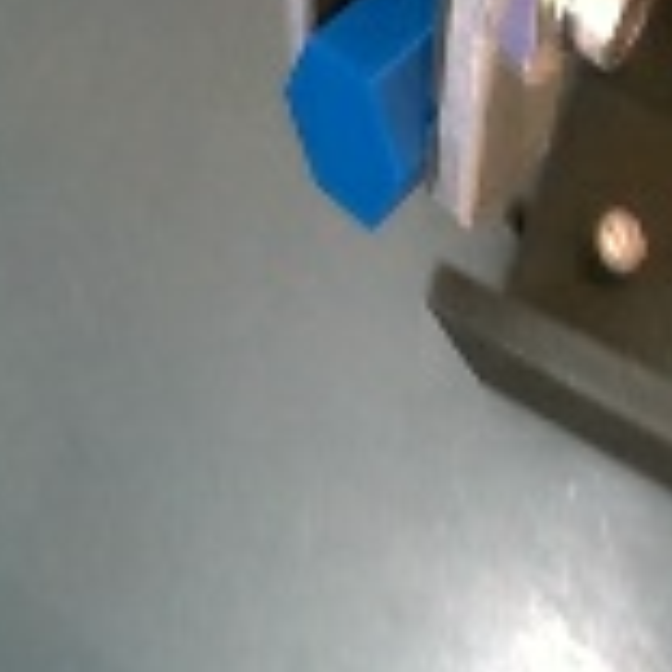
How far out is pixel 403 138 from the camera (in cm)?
14.5

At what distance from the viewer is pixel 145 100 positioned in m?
0.284

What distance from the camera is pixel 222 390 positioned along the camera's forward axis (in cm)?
25.7

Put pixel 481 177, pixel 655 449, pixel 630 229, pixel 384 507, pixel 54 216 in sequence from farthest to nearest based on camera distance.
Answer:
1. pixel 54 216
2. pixel 384 507
3. pixel 630 229
4. pixel 655 449
5. pixel 481 177

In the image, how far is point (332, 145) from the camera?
15.3 centimetres

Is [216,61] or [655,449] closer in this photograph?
[655,449]

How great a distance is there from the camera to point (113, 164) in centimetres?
28.3

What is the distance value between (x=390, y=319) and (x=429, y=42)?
0.106m

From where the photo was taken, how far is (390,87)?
0.463 feet

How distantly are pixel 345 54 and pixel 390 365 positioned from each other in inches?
4.26

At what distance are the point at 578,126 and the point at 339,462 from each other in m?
0.081

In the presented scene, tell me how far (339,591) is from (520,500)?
0.147 ft

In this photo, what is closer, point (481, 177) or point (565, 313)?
point (481, 177)

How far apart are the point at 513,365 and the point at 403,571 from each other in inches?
2.20

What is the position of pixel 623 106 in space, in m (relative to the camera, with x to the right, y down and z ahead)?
(0.066, -0.039, 0.229)

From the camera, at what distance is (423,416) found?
0.238 metres

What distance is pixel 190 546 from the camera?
0.825ft

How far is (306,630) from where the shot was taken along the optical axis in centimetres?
23.7

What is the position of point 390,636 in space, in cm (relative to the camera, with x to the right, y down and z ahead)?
(1.3, 5.1, 23.0)

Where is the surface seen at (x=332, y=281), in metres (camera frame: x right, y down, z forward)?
(-0.001, -0.010, 0.253)

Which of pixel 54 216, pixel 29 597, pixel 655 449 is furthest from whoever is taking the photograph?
pixel 54 216

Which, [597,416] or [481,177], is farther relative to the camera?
[597,416]

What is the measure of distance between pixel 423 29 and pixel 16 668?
0.178 m
